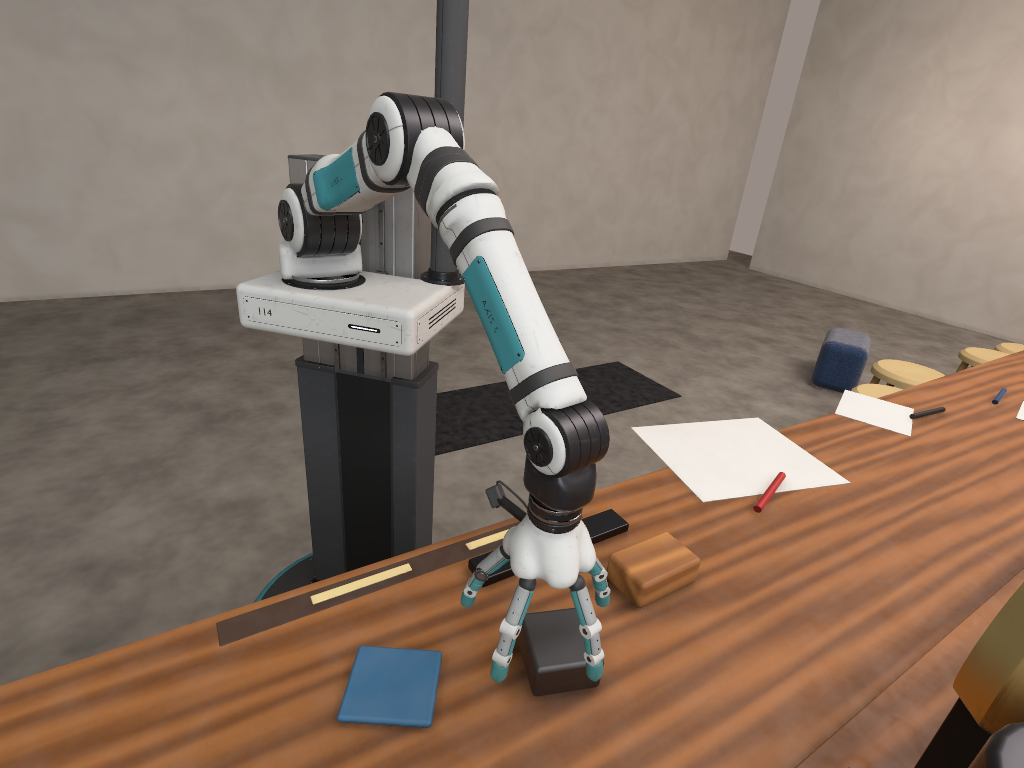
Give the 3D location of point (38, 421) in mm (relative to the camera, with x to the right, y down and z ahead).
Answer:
(-2226, 176, 2556)

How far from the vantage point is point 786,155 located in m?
6.837

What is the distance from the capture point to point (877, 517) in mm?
1083

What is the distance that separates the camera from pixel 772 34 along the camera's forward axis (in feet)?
22.160

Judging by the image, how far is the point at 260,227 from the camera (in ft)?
15.149

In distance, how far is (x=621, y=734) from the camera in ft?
2.104

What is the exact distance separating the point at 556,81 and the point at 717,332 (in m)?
3.034

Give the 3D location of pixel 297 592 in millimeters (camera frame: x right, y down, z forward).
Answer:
(-312, 303, 791)

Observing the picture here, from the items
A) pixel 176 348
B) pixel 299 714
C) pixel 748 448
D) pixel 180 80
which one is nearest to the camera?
pixel 299 714

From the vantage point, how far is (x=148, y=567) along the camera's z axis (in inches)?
71.37

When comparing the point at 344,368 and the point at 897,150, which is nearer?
the point at 344,368

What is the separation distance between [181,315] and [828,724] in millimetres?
4454

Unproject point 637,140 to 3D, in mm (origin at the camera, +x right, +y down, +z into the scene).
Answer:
(1458, -2830, 6317)

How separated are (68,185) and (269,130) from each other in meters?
1.449

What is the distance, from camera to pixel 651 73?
6.054 metres

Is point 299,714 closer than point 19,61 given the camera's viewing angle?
Yes

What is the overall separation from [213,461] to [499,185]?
13.774 ft

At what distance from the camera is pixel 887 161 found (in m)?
5.914

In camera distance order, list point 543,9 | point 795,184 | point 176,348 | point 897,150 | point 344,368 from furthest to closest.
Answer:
point 795,184 > point 897,150 > point 543,9 > point 176,348 > point 344,368

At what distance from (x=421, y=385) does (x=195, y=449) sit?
181.2cm

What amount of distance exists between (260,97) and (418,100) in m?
4.507

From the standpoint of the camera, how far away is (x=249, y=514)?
2.092m

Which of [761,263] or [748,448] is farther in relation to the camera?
[761,263]
